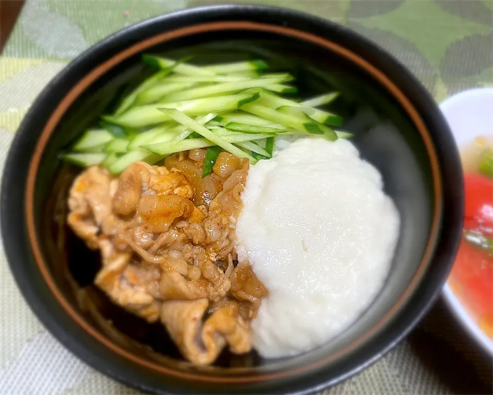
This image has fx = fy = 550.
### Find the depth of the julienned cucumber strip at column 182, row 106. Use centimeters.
Roughly 19.6 cm

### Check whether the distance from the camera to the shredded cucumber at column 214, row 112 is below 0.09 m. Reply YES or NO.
NO

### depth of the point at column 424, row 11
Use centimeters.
Roughly 26.1 cm

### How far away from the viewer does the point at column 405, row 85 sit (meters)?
Roughly 0.175 m

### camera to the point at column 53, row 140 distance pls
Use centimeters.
Roughly 17.4 cm

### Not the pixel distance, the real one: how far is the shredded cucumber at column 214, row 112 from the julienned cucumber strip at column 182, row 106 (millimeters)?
Roughly 12 mm

